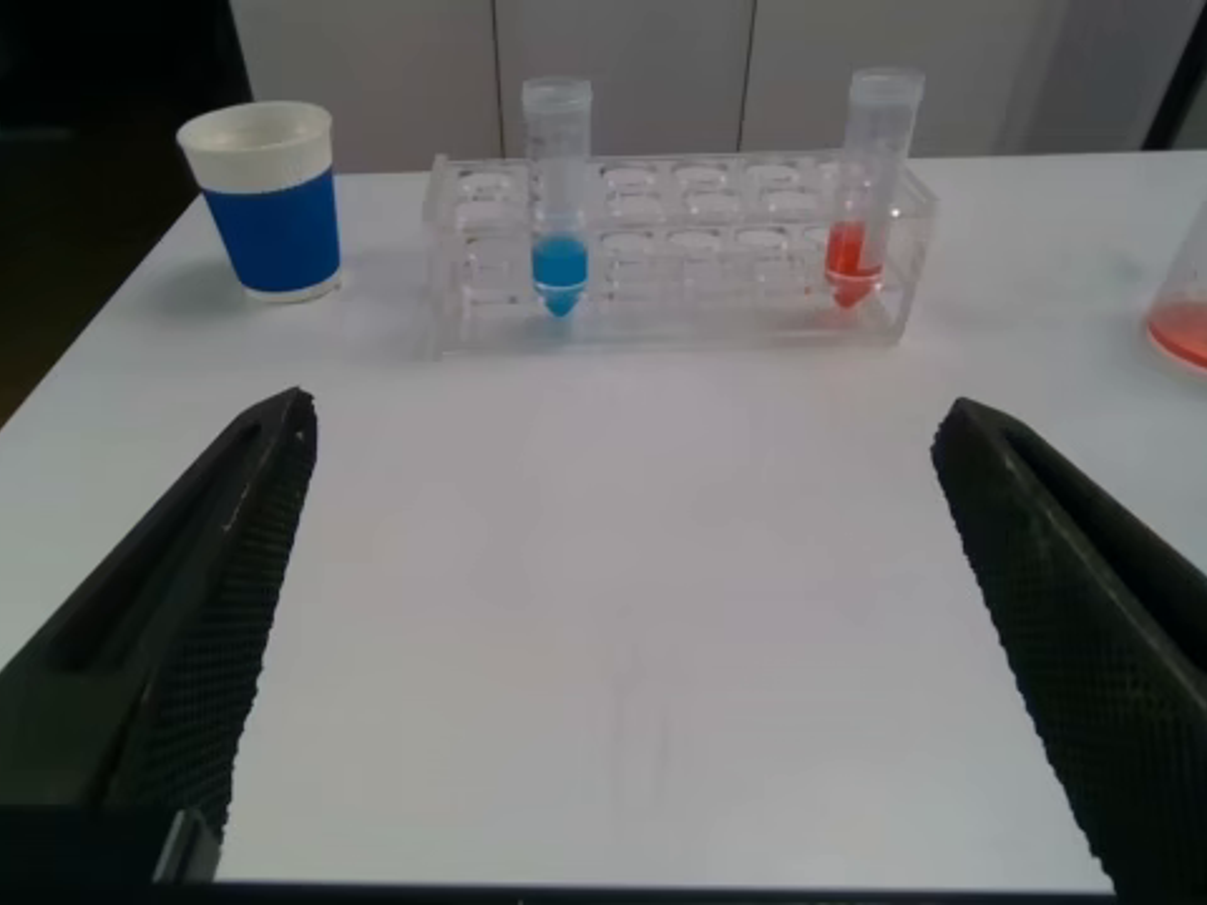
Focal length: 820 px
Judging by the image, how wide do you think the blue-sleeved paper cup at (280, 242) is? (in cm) 6.3 cm
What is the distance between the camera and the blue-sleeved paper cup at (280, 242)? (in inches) 17.2 in
